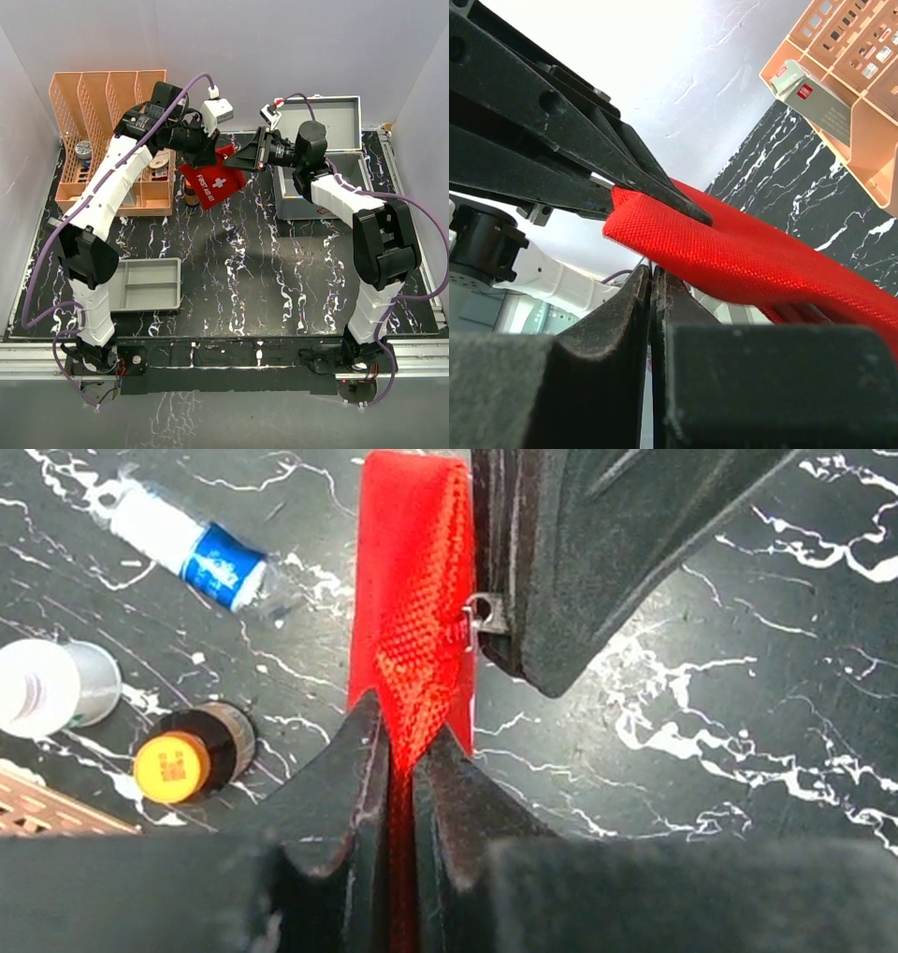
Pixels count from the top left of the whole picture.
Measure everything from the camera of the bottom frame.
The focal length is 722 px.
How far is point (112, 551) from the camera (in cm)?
40.1
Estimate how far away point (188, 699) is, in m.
0.40
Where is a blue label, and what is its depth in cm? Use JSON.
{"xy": [195, 546], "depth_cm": 37.6}
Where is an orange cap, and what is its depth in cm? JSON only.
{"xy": [186, 751], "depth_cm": 30.3}
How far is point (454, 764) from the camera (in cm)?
10.2
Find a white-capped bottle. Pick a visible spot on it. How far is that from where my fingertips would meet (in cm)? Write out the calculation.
Where the fingertips would meet: pixel (401, 710), depth ~ 14.9 cm
White-capped bottle: pixel (35, 684), depth ~ 31.2 cm
Ahead = object depth - fingertip depth = 31.2 - 14.9 = 16.3 cm
Right of the fingertips ~ -16.1 cm
Down from the fingertips ~ 1.0 cm
Total distance = sqrt(ahead**2 + right**2 + down**2) = sqrt(16.3**2 + (-16.1)**2 + 1.0**2) = 22.9 cm
